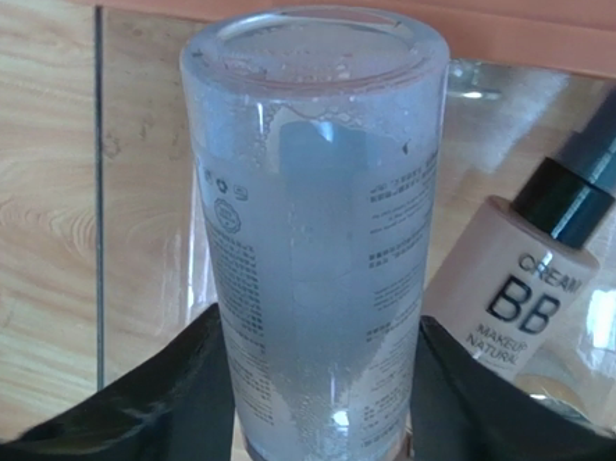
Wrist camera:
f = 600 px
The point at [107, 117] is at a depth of 11.4 inches.
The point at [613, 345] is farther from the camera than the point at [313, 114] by 7.3 inches.
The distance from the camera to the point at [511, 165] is 10.2 inches.
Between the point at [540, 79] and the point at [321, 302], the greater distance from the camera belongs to the point at [540, 79].
